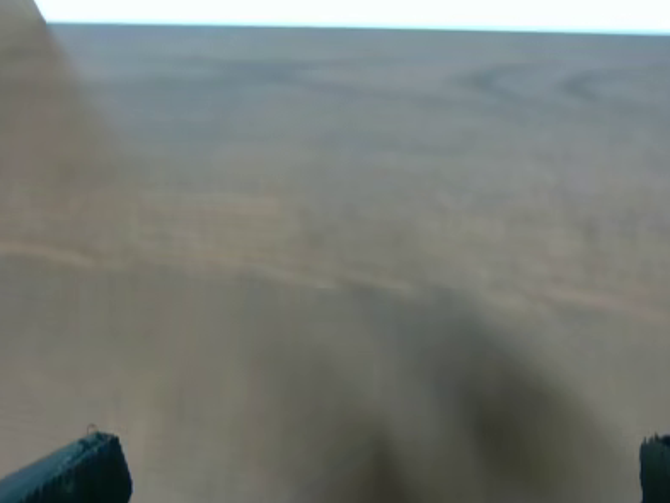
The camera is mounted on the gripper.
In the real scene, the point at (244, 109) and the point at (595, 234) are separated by 32 cm, point to point.
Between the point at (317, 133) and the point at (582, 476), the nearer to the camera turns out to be the point at (582, 476).
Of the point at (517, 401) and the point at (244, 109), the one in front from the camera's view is the point at (517, 401).
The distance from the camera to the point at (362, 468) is 28 cm.
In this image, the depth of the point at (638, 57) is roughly 50 cm.
